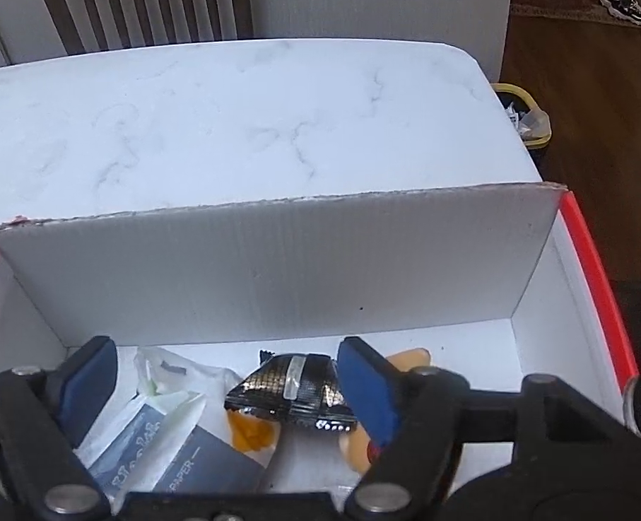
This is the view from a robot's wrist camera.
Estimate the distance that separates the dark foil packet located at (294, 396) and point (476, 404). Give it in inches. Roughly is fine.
The segment joining the dark foil packet located at (294, 396) and point (476, 404) has a length of 6 in.
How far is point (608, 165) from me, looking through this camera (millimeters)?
The camera is separated from point (608, 165) by 1451 mm.
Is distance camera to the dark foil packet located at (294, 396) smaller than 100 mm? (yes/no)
No
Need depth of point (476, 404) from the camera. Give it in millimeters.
Looking through the camera, point (476, 404) is about 90 mm away.
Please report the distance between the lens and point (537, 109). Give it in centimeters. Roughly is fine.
In camera coordinates, point (537, 109) has a depth of 115 cm.
